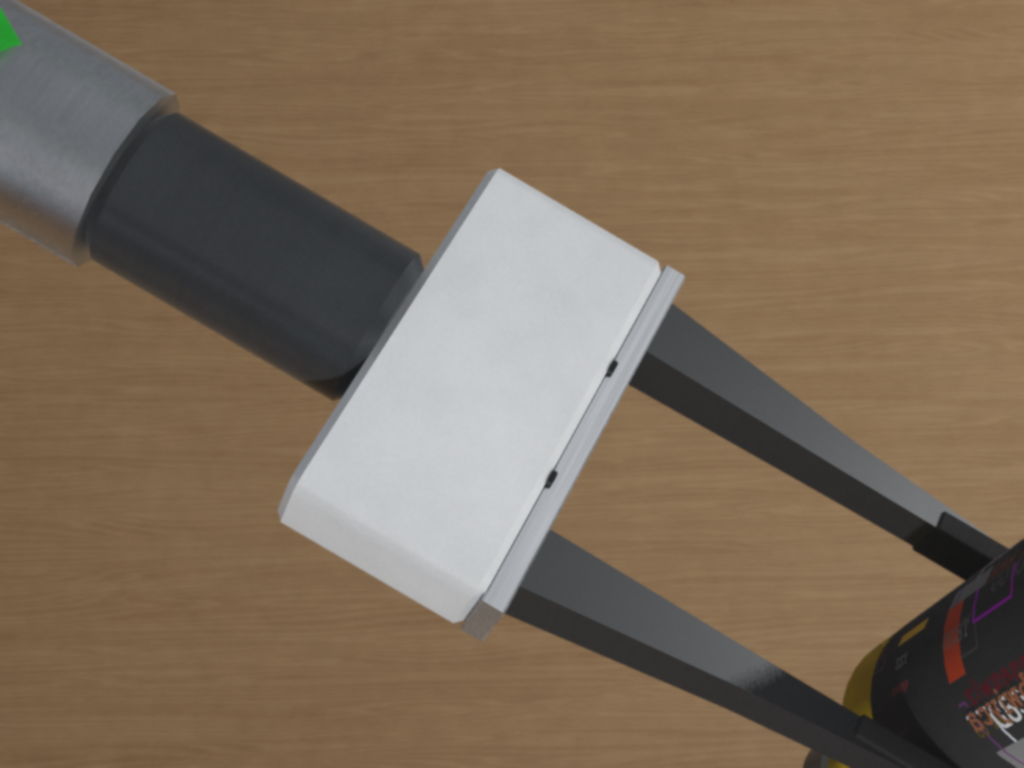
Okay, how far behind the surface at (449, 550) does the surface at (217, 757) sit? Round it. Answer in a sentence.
Measured from the camera, the surface at (217, 757) sits behind the surface at (449, 550) by 116 cm.
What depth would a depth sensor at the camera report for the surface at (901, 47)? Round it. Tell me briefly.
The surface at (901, 47) sits 188 cm from the camera.
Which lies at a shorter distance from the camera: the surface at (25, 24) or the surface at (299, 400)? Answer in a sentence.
Of the surface at (25, 24) and the surface at (299, 400), the one in front from the camera's view is the surface at (25, 24).
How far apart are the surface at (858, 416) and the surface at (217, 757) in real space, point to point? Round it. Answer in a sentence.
The surface at (858, 416) and the surface at (217, 757) sit about 66 cm from each other.
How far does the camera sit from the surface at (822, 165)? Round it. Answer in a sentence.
Relative to the camera, the surface at (822, 165) sits at a depth of 182 cm.
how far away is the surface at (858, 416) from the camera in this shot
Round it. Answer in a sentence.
The distance between the lens and the surface at (858, 416) is 170 cm.
